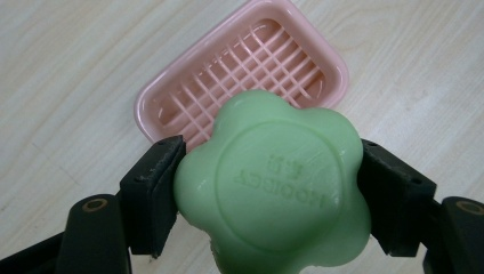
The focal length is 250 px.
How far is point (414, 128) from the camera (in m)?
0.185
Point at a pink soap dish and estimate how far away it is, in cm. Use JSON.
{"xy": [264, 51], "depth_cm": 17.6}
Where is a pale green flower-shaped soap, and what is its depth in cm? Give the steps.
Location: (267, 193)
Edge pixels: (174, 193), (356, 172)
Span in the image = sqrt((356 - 174)**2 + (193 - 172)**2) = 183 px
Real span ~ 5.7 cm
Depth = focal length * real span / span in the image = 250 * 5.7 / 183 = 7.8 cm
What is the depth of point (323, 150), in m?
0.074
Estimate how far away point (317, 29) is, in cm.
18.8
